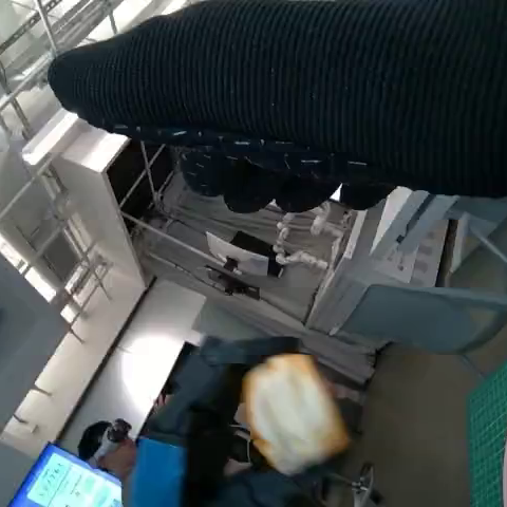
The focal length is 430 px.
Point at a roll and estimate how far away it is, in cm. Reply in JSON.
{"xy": [293, 412], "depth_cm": 18.8}
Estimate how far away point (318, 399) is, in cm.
18.8
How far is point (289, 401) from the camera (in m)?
0.189
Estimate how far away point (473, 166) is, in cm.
6.6
